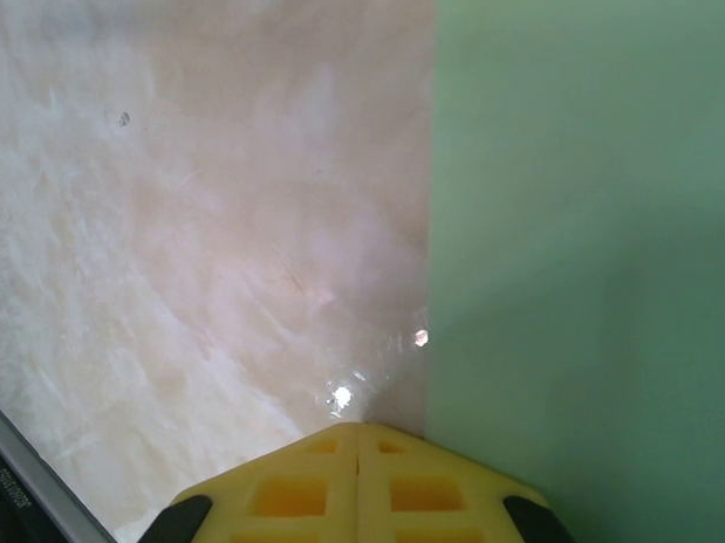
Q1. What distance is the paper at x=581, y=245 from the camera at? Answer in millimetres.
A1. 61 mm

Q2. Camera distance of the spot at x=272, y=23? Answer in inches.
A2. 3.4 in

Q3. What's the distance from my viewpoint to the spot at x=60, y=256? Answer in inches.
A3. 6.6 in

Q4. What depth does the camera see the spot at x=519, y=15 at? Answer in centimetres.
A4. 6.0 cm

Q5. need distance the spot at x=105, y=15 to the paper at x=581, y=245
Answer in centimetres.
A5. 12.8 cm

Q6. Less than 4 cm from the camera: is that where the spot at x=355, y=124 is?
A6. nope

